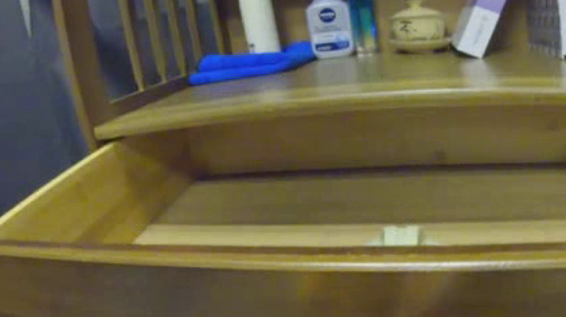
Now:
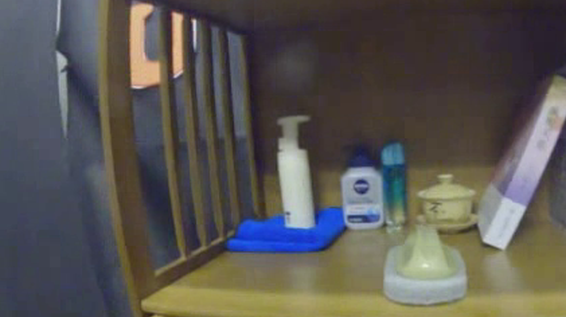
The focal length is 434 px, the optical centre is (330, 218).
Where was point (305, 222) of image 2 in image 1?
[270, 48]
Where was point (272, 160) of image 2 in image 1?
[233, 3]
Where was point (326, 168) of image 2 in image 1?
[290, 5]
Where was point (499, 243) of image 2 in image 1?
[475, 51]
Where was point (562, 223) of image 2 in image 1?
[542, 42]
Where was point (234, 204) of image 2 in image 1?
[198, 56]
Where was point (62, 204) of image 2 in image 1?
[31, 101]
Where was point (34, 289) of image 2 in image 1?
[10, 190]
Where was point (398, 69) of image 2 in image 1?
out of view
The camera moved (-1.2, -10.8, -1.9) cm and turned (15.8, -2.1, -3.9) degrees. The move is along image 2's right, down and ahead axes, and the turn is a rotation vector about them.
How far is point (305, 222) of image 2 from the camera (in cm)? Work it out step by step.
In image 1: (270, 48)
Lens distortion: too large to triangulate
Estimated depth ≈ 62.7 cm
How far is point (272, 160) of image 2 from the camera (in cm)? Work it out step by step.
In image 1: (233, 3)
Lens distortion: too large to triangulate
Estimated depth ≈ 70.4 cm
